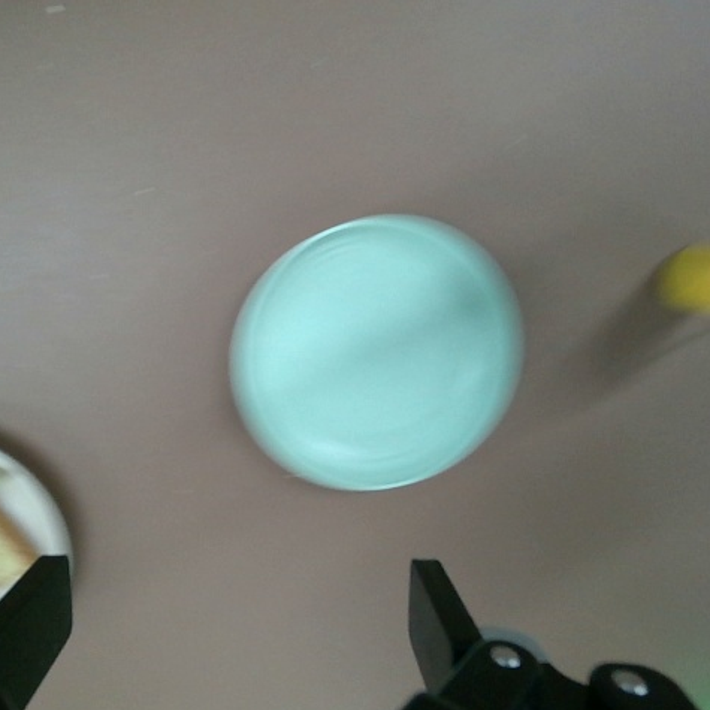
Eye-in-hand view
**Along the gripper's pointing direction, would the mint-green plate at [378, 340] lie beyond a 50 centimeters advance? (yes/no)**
no

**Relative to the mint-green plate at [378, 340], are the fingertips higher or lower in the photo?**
lower

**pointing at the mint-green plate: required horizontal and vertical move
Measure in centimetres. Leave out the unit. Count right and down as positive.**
[8.4, -4.4]

